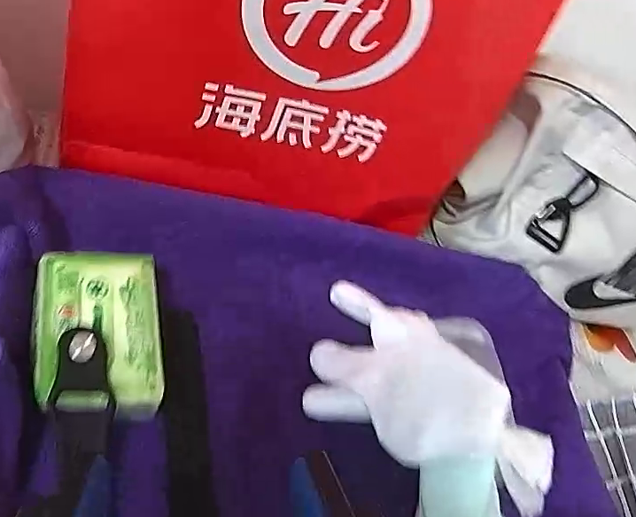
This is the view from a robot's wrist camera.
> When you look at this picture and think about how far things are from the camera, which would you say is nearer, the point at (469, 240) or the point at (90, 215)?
the point at (90, 215)
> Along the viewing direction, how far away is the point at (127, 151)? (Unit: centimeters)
26.7 cm
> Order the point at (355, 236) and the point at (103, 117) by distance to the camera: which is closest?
the point at (103, 117)
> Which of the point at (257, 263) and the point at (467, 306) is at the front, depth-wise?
the point at (257, 263)
